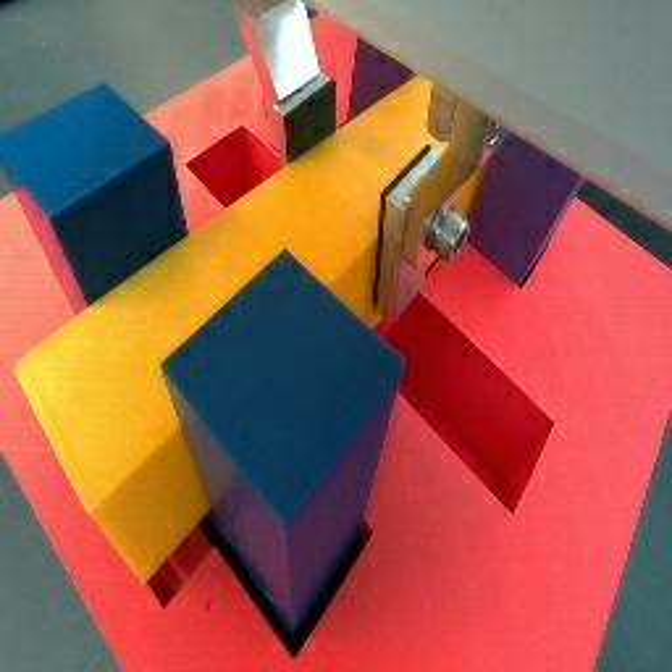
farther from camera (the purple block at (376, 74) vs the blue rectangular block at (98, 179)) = the purple block
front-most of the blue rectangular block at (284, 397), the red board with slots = the blue rectangular block
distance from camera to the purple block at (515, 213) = 159 millimeters
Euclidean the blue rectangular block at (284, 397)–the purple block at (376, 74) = 146 millimeters
